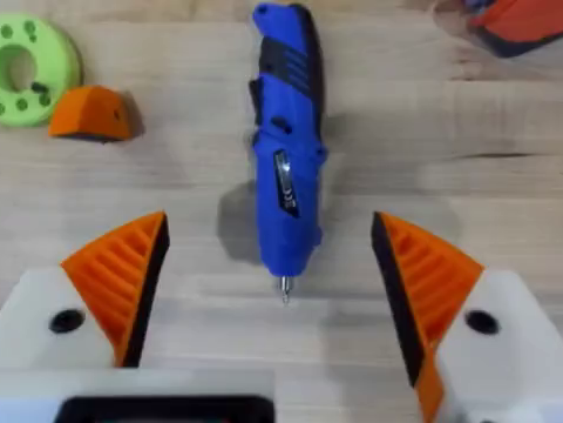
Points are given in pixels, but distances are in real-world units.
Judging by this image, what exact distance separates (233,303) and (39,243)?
0.575 feet

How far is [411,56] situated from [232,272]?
0.738ft

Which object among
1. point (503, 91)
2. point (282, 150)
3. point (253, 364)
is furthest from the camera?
point (253, 364)

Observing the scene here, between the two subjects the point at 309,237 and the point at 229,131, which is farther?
the point at 229,131

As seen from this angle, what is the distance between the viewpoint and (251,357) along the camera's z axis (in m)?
0.370

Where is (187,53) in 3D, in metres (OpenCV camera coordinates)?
(-0.076, -0.128, 0.342)

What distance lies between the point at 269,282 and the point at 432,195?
0.151 meters

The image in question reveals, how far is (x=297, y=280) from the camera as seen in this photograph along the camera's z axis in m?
0.361

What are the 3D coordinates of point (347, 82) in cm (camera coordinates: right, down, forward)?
(5.2, -10.2, 34.1)

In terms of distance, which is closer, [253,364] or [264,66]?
[264,66]

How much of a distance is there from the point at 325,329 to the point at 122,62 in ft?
0.910

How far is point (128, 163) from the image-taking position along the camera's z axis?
35.3 centimetres

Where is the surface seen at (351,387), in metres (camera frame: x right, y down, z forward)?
(0.059, 0.150, 0.371)

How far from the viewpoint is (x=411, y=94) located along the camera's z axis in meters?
0.341

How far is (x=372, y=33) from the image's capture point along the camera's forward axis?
1.104 feet

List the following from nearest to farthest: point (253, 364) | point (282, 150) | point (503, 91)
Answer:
point (282, 150), point (503, 91), point (253, 364)

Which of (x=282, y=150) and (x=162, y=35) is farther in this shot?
(x=162, y=35)

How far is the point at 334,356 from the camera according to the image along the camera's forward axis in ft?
1.207

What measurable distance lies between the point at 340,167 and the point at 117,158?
18.4 cm

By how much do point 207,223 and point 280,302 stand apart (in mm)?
91

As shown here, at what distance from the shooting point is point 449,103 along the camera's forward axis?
0.341 metres

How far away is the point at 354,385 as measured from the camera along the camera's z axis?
371 mm

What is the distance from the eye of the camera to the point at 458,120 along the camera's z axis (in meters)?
0.342
